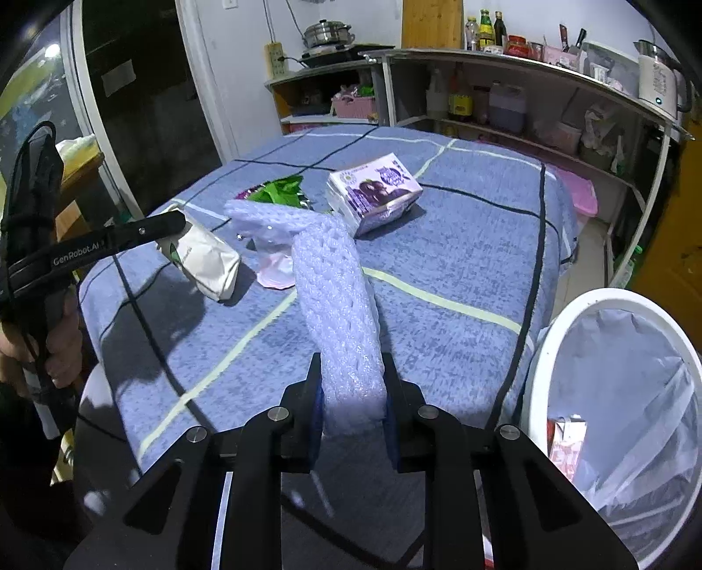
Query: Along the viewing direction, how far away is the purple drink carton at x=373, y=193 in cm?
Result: That's 21 centimeters.
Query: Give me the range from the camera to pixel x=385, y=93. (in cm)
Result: Looks like 82 centimeters.
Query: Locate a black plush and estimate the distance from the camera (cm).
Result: I don't see any black plush in this image.
